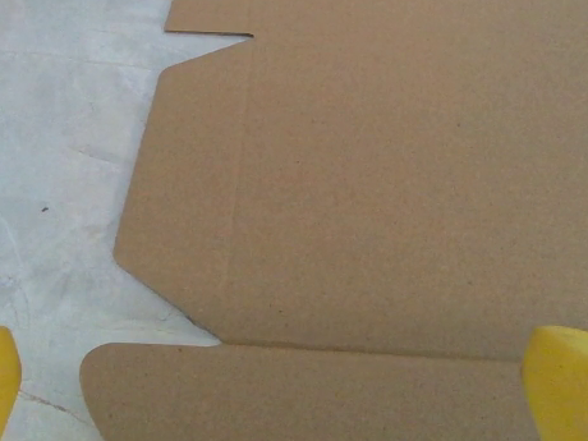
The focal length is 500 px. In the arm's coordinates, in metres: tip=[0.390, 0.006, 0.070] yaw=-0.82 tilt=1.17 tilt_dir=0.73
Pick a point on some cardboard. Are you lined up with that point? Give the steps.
Cardboard: at (428, 170)
Going straight down, the gripper lands at: (262, 427)
Offset right in the image ≈ 0.061 m
Offset up in the image ≈ 0.086 m
Image right, in the arm's axes = (cos(yaw), sin(yaw)) = (cos(-0.82), sin(-0.82)) = (0.682, -0.731)
Image up, in the arm's axes = (-sin(yaw), cos(yaw)) = (0.731, 0.682)
Move = offset right * image right + offset up * image up = 0.061 * (0.682, -0.731) + 0.086 * (0.731, 0.682) = (0.104, 0.014) m
Target = tip + move = (0.390, 0.006) + (0.104, 0.014) = (0.494, 0.020) m
Distance to move = sqrt(0.104^2 + 0.014^2) = 0.105 m
Lined up (within 0.02 m)? 0.105 >= 0.02, so no
